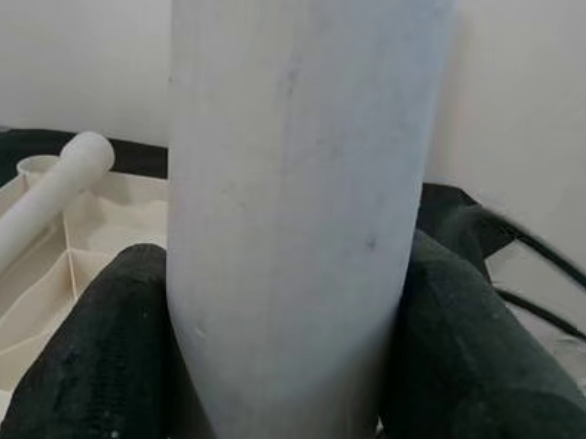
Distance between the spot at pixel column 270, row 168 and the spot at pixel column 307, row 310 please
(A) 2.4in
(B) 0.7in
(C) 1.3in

(B) 0.7in

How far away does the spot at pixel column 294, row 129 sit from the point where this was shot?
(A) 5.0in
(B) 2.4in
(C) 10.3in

(B) 2.4in

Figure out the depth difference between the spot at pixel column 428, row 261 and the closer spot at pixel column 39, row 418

0.9in.

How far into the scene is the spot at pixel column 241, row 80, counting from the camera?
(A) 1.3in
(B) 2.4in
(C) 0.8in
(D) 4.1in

(B) 2.4in

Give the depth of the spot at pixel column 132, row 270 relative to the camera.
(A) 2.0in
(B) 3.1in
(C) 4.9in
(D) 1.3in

(B) 3.1in

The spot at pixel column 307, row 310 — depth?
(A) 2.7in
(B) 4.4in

(A) 2.7in

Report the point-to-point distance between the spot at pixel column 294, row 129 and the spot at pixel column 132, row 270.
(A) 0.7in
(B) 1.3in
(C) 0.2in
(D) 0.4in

(B) 1.3in

